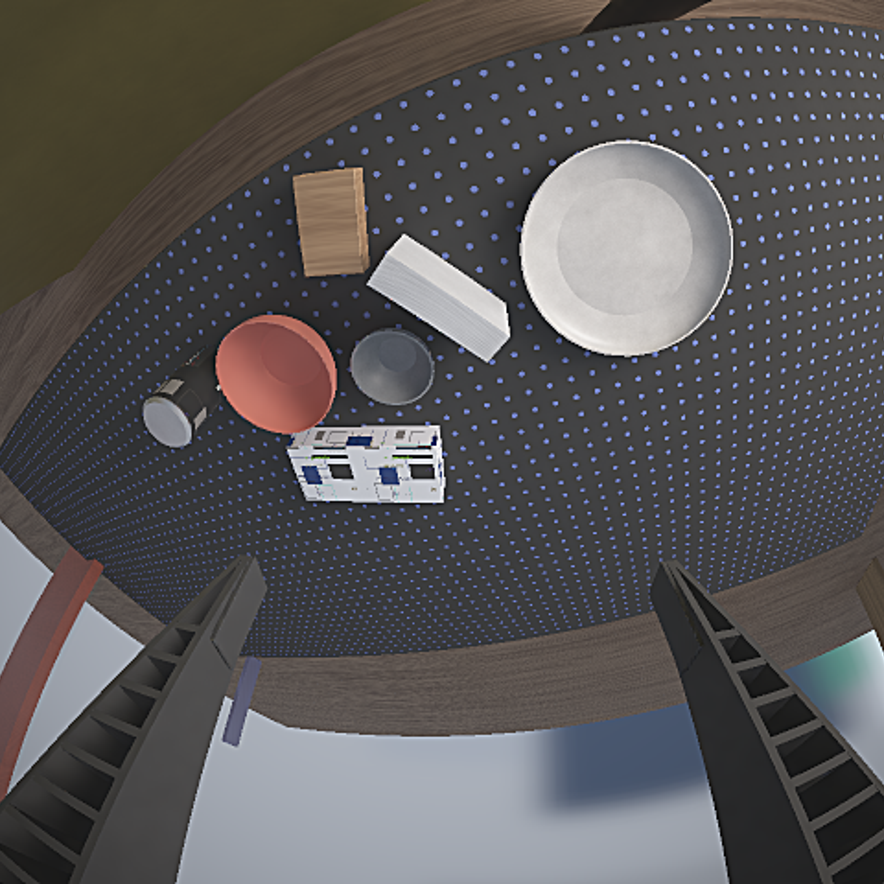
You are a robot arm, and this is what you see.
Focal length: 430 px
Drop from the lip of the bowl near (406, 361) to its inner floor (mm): 32mm
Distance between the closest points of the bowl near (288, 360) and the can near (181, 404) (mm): 8mm
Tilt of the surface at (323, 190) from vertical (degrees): 90°
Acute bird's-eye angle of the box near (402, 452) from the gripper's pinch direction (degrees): 3°
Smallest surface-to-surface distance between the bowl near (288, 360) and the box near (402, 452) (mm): 35mm
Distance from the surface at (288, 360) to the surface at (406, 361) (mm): 139mm
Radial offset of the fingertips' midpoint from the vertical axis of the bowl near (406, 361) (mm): 141mm
